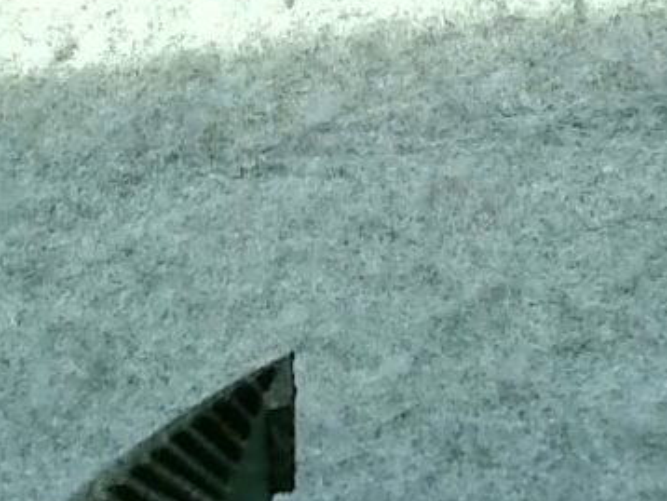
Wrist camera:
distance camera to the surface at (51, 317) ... 19.0 cm
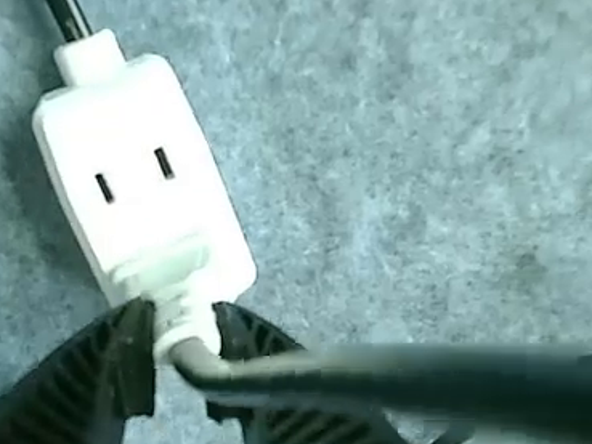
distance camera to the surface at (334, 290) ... 14.1 cm
